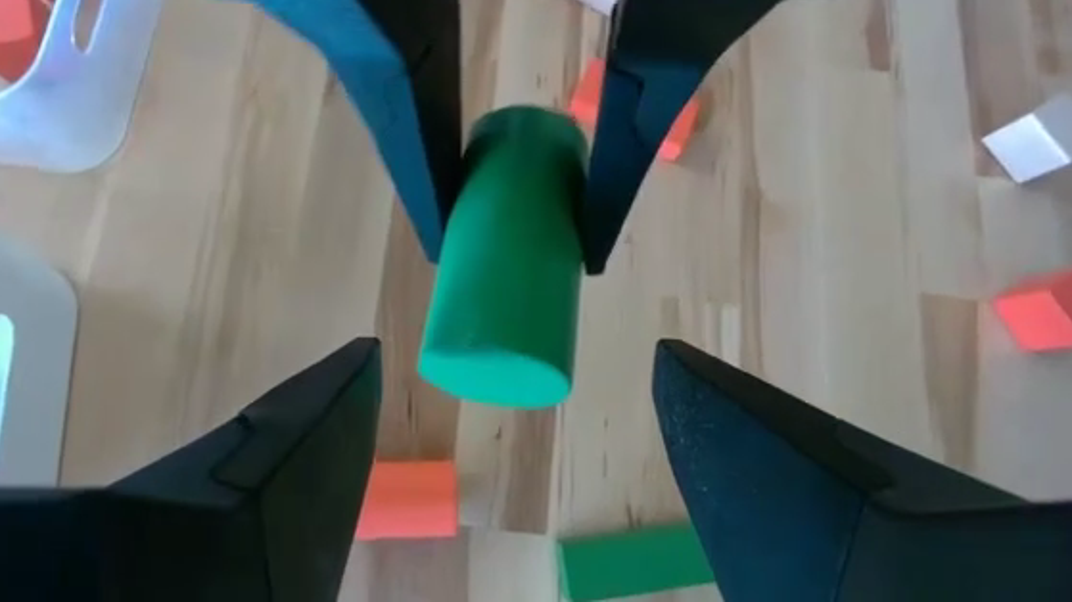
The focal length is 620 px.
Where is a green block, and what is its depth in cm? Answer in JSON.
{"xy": [495, 361], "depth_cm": 11.5}
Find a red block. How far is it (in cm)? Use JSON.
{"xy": [1040, 305], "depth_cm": 29.2}
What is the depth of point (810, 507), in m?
0.068
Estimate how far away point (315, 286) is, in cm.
29.4
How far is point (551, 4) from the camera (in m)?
0.344
